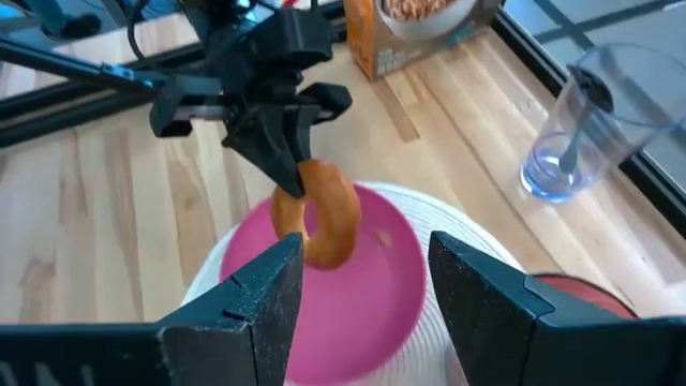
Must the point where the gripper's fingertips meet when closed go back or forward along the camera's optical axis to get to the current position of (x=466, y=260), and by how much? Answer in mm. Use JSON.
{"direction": "back", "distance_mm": 21}

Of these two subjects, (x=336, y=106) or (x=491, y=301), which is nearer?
(x=491, y=301)

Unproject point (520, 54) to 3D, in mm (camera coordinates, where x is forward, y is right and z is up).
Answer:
(477, 247, 188)

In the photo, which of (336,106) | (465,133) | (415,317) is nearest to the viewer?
(415,317)

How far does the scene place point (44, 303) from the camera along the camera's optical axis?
365 mm

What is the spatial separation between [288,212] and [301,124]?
7.7 centimetres

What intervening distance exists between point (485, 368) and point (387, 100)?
16.38 inches

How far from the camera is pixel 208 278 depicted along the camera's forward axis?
36.3 cm

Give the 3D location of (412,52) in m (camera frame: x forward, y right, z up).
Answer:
(0.462, 0.095, 0.184)

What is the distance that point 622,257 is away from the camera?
0.34 meters

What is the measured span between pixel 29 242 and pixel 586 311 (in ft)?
1.73

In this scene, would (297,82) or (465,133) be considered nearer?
(297,82)

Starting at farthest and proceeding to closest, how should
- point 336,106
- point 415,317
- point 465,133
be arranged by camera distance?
point 465,133, point 336,106, point 415,317

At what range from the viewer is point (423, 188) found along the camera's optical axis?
0.40 m

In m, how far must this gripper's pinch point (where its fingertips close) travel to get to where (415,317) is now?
0.22

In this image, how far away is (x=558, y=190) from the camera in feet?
1.16

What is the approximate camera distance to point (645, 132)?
0.25m

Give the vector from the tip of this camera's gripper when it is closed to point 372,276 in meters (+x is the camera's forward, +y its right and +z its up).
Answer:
(0.238, 0.021, -0.065)

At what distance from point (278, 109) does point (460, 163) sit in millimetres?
230

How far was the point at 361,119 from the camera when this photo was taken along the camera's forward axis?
0.45 m

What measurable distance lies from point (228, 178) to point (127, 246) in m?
0.13

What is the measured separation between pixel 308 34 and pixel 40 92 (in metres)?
0.46

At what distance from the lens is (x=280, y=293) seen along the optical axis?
0.247ft

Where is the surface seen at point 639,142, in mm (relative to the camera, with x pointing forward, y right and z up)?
(262, 226, 37)

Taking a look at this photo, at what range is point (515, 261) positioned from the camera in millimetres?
348

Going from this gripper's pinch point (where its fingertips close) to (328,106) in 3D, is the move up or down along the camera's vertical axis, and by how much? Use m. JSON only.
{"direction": "up", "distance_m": 0.102}

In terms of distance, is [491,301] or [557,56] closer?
[491,301]
